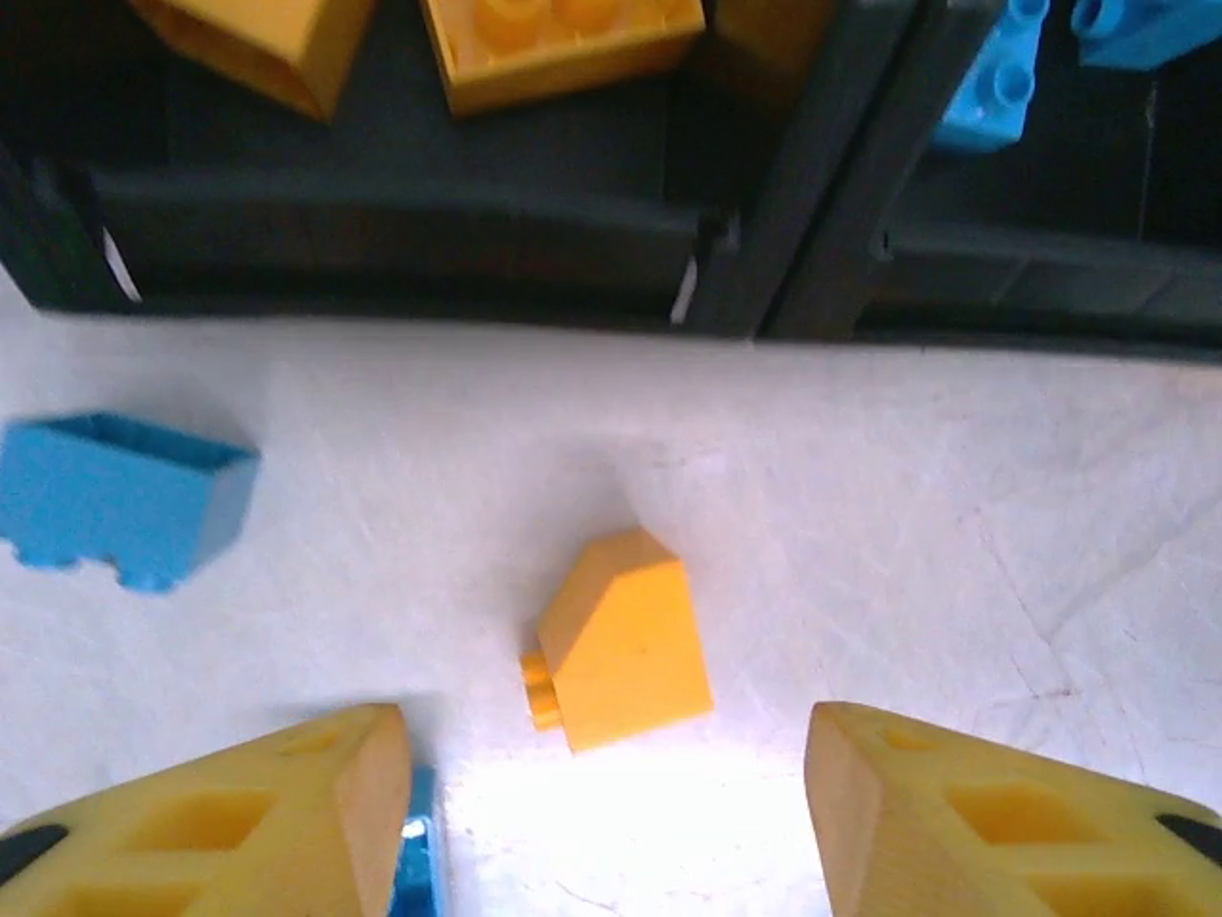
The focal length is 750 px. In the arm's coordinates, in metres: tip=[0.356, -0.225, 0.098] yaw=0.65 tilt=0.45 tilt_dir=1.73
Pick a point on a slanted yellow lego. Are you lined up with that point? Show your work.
Slanted yellow lego: at (615, 650)
Going straight down, the gripper lands at: (528, 598)
Gap right in the image ≈ 0.013 m
Gap up in the image ≈ -0.003 m
Image right, in the arm's axes = (cos(yaw), sin(yaw)) = (cos(0.65), sin(0.65)) = (0.796, 0.605)
Image up, in the arm's axes = (-sin(yaw), cos(yaw)) = (-0.605, 0.796)
Move = gap right × image right + gap up × image up = 0.013 × (0.796, 0.605) + (-0.003) × (-0.605, 0.796) = (0.012, 0.005) m
New position = tip + move = (0.356, -0.225) + (0.012, 0.005) = (0.368, -0.220) m
Distance to move = √(0.012² + 0.005²) = 0.013 m
Lined up (within 0.02 m)? 0.013 < 0.02, so yes
